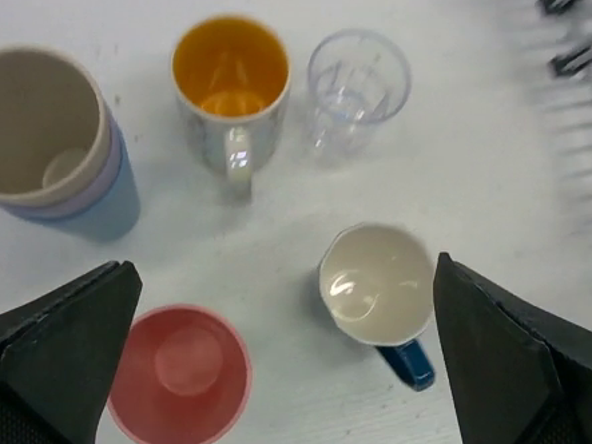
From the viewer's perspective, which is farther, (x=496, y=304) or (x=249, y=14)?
(x=249, y=14)

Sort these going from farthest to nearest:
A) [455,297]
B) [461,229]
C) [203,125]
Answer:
1. [461,229]
2. [203,125]
3. [455,297]

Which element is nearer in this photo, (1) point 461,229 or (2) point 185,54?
(2) point 185,54

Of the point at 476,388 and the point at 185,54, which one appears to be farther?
the point at 185,54

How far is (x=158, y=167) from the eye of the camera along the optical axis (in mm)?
465

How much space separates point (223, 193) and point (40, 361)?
1.205 ft

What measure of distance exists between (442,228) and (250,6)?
11.30 inches

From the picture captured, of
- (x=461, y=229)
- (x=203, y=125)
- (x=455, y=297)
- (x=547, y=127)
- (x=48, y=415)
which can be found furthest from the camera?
(x=547, y=127)

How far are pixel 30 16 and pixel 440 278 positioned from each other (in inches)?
19.57

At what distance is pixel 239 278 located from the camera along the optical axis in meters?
0.450

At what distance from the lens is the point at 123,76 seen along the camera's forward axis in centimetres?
48.2

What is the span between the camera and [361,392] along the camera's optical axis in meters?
0.438

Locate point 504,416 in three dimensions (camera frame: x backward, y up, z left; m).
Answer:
(-0.100, -0.037, -0.040)

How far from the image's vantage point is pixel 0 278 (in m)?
0.432

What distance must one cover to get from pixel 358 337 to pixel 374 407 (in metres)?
0.129

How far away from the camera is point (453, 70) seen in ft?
1.694

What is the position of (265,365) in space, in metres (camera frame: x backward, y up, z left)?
(-0.436, -0.119, 0.025)

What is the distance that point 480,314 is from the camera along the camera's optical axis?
0.114 meters

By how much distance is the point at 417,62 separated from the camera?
51.5cm

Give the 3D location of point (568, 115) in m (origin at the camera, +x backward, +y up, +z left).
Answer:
(-0.517, 0.108, -0.278)

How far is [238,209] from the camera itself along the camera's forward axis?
46.4 centimetres

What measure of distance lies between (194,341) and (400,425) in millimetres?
189

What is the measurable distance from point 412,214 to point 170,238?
0.217 meters
